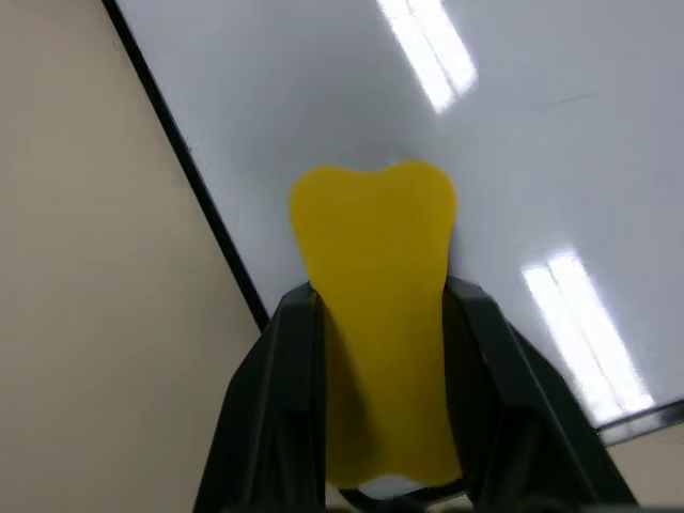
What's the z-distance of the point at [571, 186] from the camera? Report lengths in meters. The camera is 0.105 m from the point at [571, 186].
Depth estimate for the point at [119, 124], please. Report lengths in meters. Depth: 0.122 m.
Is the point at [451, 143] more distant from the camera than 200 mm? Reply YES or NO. NO
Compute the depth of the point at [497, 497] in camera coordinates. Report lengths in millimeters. Estimated at 67 mm.
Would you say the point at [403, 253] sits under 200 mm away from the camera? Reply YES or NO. YES
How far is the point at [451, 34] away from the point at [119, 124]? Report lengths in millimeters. Just about 96 mm.
